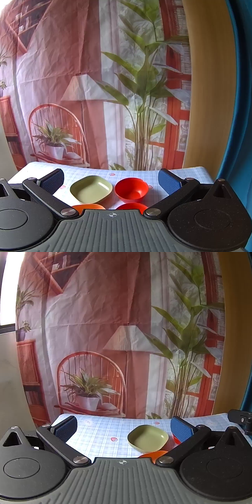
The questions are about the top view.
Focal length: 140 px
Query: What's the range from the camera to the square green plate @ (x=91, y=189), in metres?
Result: 0.535
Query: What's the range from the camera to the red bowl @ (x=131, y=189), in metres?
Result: 0.525
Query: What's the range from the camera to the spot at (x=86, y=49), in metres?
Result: 0.593
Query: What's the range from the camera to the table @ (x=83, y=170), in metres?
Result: 0.666
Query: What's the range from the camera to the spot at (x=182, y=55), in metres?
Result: 0.540
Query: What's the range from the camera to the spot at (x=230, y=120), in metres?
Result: 0.598
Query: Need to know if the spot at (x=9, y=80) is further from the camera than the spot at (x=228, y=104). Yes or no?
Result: yes
